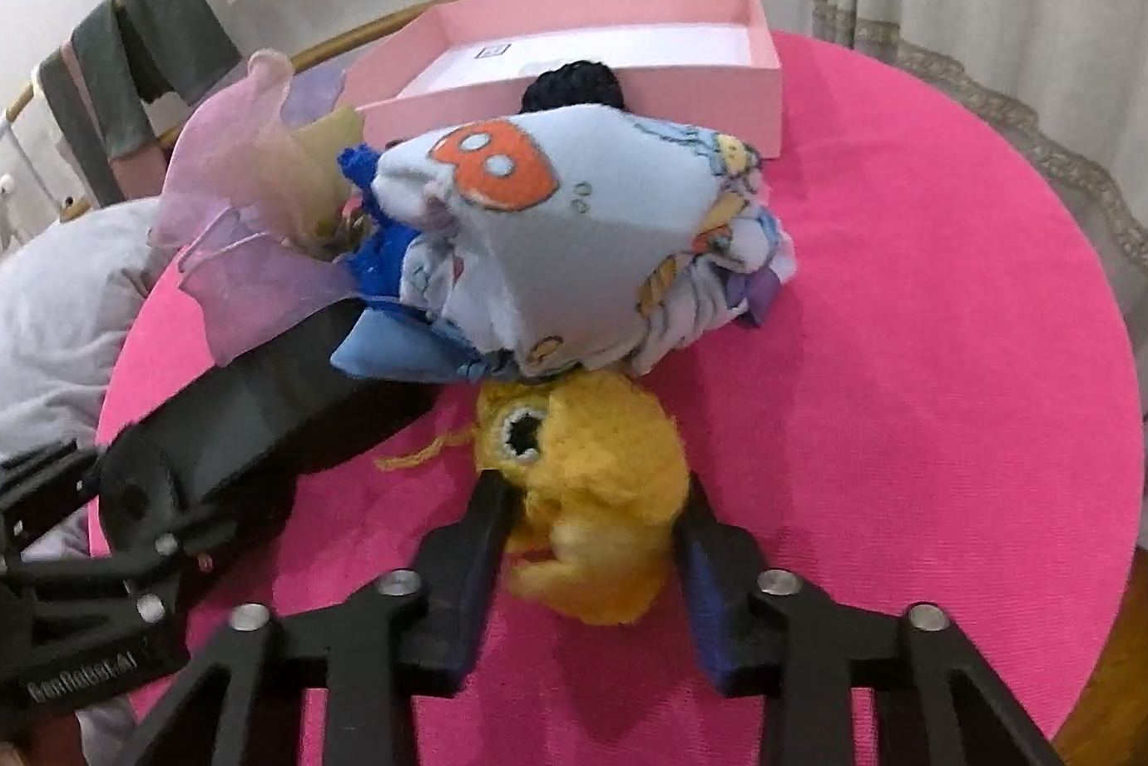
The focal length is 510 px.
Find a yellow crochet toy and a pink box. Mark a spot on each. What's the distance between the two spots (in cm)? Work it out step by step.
Yellow crochet toy: at (591, 477), depth: about 9.6 cm
Pink box: at (674, 70), depth: about 19.3 cm
Gap in the image plane: about 15.0 cm
Depth gap = 19.3 - 9.6 = 9.7 cm
Distance = sqrt(gap in the image plane^2 + depth gap^2) = sqrt(15.0^2 + 9.7^2) = 17.9 cm
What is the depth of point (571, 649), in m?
0.109
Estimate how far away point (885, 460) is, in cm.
12.7
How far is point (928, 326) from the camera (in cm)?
15.1
